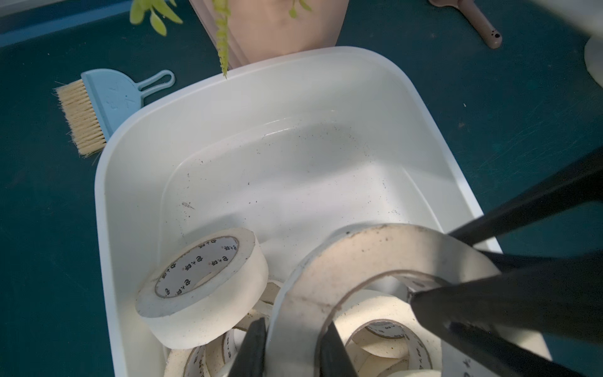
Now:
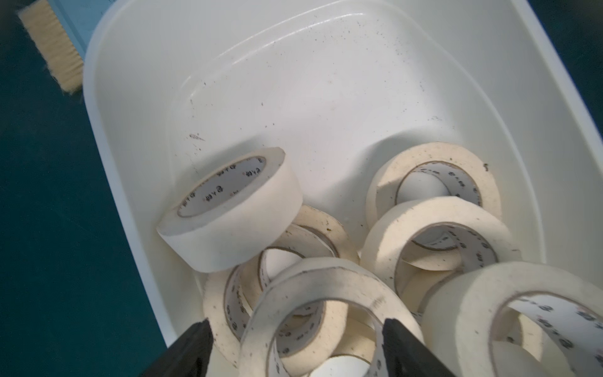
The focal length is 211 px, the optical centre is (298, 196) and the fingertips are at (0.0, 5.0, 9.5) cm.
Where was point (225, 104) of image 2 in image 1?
[217, 180]
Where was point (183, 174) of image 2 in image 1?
[170, 238]
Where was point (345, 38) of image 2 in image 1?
[323, 138]
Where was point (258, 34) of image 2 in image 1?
[251, 129]
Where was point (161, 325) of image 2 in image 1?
out of view
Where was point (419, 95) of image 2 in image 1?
[381, 190]
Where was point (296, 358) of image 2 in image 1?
out of view
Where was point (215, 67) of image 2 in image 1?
[212, 150]
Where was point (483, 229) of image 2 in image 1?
[418, 329]
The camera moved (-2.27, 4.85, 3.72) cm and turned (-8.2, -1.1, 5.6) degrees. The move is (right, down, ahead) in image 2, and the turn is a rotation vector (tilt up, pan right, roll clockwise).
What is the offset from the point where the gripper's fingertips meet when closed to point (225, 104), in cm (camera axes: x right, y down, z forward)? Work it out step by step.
Match in image 1: (217, 180)
Lens distortion: small, but non-square pixels can throw off triangulation
Depth ~ 23.9 cm
Right of the camera ~ -8.3 cm
Down from the camera ~ -9.8 cm
Offset = (right, down, depth) - fingertips = (-8.3, -9.8, 23.9) - (0.0, 5.0, 9.5) = (-8.3, -14.8, 14.4) cm
Between the fingers? no
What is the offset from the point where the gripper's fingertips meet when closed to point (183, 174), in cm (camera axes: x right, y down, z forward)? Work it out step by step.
Match in image 1: (170, 238)
Lens distortion: small, but non-square pixels can throw off triangulation
Depth ~ 22.7 cm
Right of the camera = (x - centre x) * depth / focal length = (183 - 298) * 22.7 / 211 = -12.4 cm
Down from the camera = (y - centre y) * depth / focal length = (174 - 196) * 22.7 / 211 = -2.4 cm
Offset = (right, down, depth) - fingertips = (-12.4, -2.4, 22.7) - (0.0, 5.0, 9.5) = (-12.4, -7.4, 13.2) cm
Between the fingers? no
